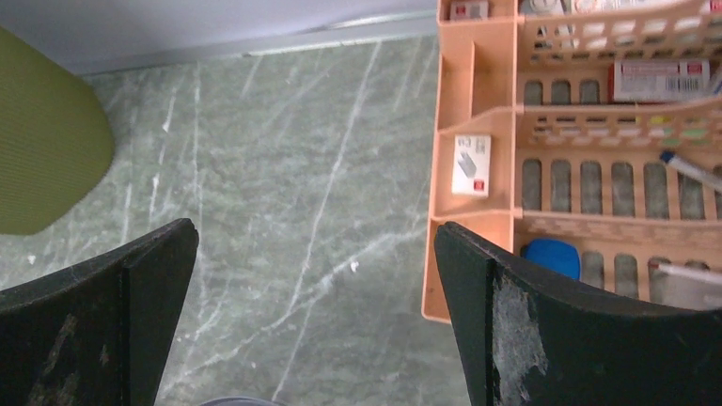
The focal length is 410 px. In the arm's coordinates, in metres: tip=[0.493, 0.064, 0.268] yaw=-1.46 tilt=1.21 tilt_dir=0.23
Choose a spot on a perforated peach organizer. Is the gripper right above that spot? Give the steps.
Perforated peach organizer: pixel (585, 190)
Going straight down, the gripper lands at: (408, 282)
Offset right in the image ≈ 0.159 m
Offset up in the image ≈ 0.075 m
Image right, in the arm's axes = (cos(yaw), sin(yaw)) = (cos(-1.46), sin(-1.46)) = (0.111, -0.994)
Image up, in the arm's axes = (-sin(yaw), cos(yaw)) = (0.994, 0.111)
Move = offset right × image right + offset up × image up = 0.159 × (0.111, -0.994) + 0.075 × (0.994, 0.111) = (0.092, -0.150) m
New position = tip + move = (0.493, 0.064) + (0.092, -0.150) = (0.585, -0.086) m
Length of the move = √(0.092² + (-0.150)²) = 0.176 m
Lined up (within 0.02 m)? 0.176 ≥ 0.02, so no
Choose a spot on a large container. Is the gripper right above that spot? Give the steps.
Large container: pixel (17, 129)
Going straight down, the gripper lands at: (408, 282)
Offset right in the image ≈ -0.377 m
Offset up in the image ≈ 0.151 m
Image right, in the arm's axes = (cos(yaw), sin(yaw)) = (cos(-1.46), sin(-1.46)) = (0.111, -0.994)
Image up, in the arm's axes = (-sin(yaw), cos(yaw)) = (0.994, 0.111)
Move = offset right × image right + offset up × image up = -0.377 × (0.111, -0.994) + 0.151 × (0.994, 0.111) = (0.108, 0.391) m
New position = tip + move = (0.493, 0.064) + (0.108, 0.391) = (0.601, 0.455) m
Length of the move = √(0.108² + 0.391²) = 0.406 m
Lined up (within 0.02 m)? 0.406 ≥ 0.02, so no
